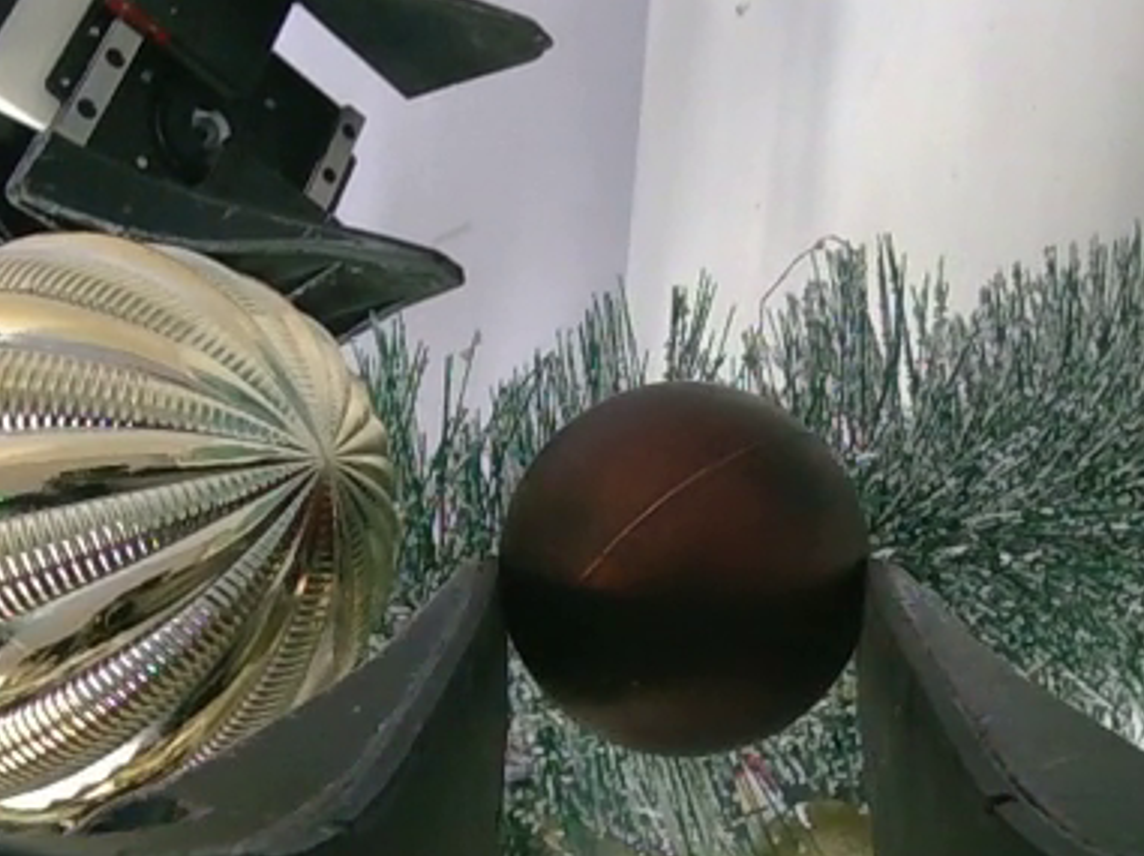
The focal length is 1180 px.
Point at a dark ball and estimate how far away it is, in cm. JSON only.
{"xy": [683, 539], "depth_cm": 13.4}
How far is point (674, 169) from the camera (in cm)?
73.6
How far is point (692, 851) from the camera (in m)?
0.24
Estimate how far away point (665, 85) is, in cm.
75.2
